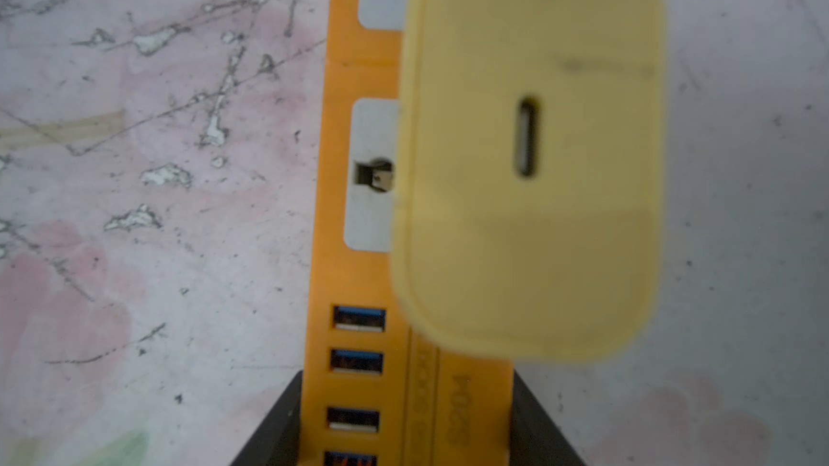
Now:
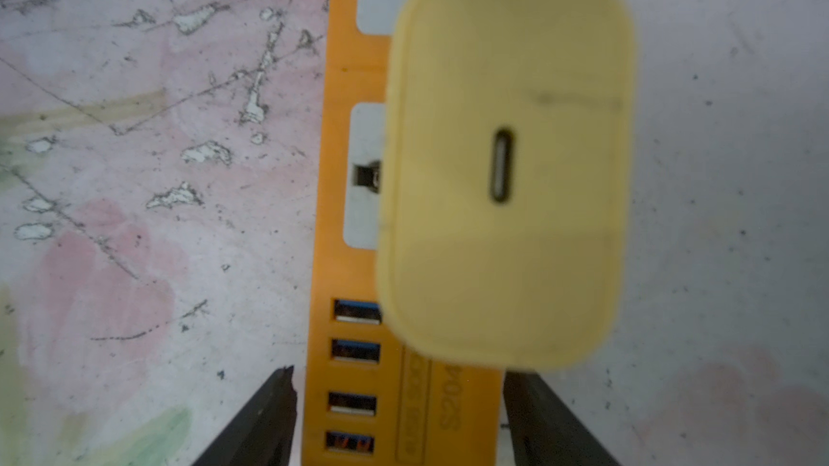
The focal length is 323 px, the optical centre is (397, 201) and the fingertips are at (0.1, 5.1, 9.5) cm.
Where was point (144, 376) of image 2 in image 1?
[99, 400]
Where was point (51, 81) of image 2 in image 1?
[5, 99]
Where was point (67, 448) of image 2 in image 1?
out of view
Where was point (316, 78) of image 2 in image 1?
[277, 103]
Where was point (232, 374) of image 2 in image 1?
[190, 398]
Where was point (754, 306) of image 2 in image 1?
[699, 334]
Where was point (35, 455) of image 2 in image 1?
out of view
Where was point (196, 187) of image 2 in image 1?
[155, 209]
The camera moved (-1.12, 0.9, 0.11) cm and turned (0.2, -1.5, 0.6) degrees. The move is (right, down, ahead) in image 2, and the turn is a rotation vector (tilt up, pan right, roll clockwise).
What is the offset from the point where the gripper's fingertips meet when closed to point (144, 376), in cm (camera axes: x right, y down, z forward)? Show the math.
Same point in image 1: (99, 400)
Lens distortion: small
Corrected for the turn = (99, 400) rotated by (-0.2, 1.5, -0.6) degrees = (116, 400)
Disparity in x = 116 − 144 = -28 px
Pixels from centre = 116 − 397 = -281 px
Depth = (focal length × move right − pixels from centre × move ahead) / disparity = (323 × (-1.12) − (-281) × 0.11) / (-28) = (-361.76 − (-30.91)) / (-28) = -330.85 / (-28) = 11.8 cm
Right of the camera ≈ -9.3 cm
Down from the camera ≈ 6.0 cm
From the fingertips = (right, down, depth) − fingertips = (-9.3, 6.0, 11.8) − (0.1, 5.1, 9.5) = (-9.4, 0.9, 2.3) cm
Between the fingers? no
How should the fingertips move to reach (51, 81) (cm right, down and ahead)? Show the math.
Same point in image 1: (5, 99)
Lens distortion: small
Corrected for the turn = (5, 99) rotated by (-0.2, 1.5, -0.6) degrees = (25, 107)
Disparity in x = 25 − 51 = -26 px
Pixels from centre = 25 − 397 = -372 px
Depth = (focal length × move right − pixels from centre × move ahead) / disparity = (323 × (-1.12) − (-372) × 0.11) / (-26) = (-361.76 − (-40.92)) / (-26) = -320.84 / (-26) = 12.3 cm
Right of the camera ≈ -13.3 cm
Down from the camera ≈ -4.3 cm
From the fingertips = (right, down, depth) − fingertips = (-13.3, -4.3, 12.3) − (0.1, 5.1, 9.5) = (-13.4, -9.4, 2.8) cm
Between the fingers? no
